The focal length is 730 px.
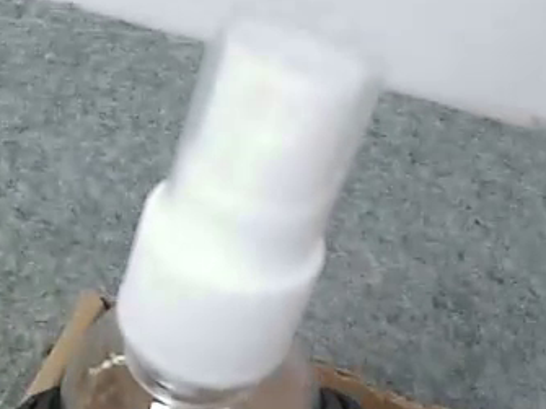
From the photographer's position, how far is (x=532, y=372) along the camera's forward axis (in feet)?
1.079

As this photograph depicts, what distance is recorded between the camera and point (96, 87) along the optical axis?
41.0cm

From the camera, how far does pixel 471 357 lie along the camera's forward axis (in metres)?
0.331

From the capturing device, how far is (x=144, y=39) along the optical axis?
43.5cm

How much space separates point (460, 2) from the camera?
40.9 cm

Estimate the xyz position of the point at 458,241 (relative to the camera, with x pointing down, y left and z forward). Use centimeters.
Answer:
(1.9, -9.2, 37.4)

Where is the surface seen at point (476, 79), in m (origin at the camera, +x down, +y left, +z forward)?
(-0.071, -0.115, 0.437)

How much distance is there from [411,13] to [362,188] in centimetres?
10.3

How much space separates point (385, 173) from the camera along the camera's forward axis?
39.9cm

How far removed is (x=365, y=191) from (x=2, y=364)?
0.656ft

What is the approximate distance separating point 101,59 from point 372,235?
184 mm

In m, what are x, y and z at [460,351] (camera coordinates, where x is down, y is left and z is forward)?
(0.066, -0.084, 0.332)

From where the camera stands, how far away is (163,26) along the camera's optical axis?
45.6 cm

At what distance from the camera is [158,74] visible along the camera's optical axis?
1.391 ft

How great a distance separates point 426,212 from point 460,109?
0.083 m

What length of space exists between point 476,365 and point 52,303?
7.48 inches

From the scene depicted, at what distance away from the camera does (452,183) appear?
0.399 metres

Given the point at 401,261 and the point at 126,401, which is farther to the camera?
the point at 401,261

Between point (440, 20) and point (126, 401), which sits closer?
point (126, 401)

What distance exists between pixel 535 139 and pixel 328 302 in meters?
0.168
